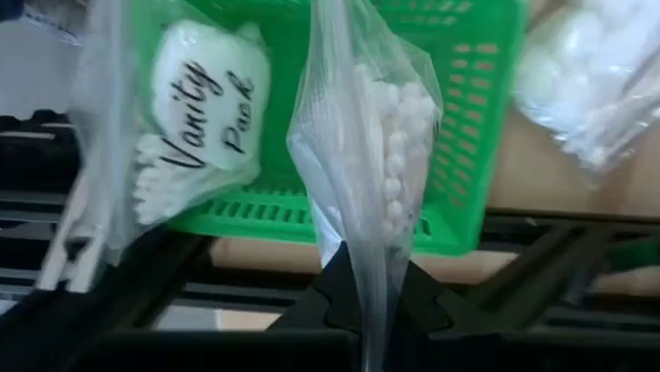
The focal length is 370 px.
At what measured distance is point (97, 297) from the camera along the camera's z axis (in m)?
0.14

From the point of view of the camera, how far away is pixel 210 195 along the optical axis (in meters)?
0.18

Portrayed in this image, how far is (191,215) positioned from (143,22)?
0.09 m

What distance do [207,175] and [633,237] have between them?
223mm

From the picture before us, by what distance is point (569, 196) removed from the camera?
0.705 feet

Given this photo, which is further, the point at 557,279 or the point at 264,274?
the point at 264,274

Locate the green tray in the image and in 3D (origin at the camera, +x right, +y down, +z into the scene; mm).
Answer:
[467, 122], at (63, -29, 169)

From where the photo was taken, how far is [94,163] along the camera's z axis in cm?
13.8

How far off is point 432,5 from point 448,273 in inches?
6.31

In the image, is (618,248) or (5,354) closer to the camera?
(5,354)

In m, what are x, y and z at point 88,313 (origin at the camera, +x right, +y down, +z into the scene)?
(-0.087, 0.046, 0.131)

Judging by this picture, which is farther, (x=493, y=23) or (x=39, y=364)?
(x=493, y=23)

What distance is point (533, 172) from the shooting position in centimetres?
21.2

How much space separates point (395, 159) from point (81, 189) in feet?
0.41

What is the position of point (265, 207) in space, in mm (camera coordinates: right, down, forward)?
(-34, 11, 193)

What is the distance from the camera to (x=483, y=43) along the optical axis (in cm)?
15.5

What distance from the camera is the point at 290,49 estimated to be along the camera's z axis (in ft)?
0.65

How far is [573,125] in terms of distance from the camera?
7.22 inches
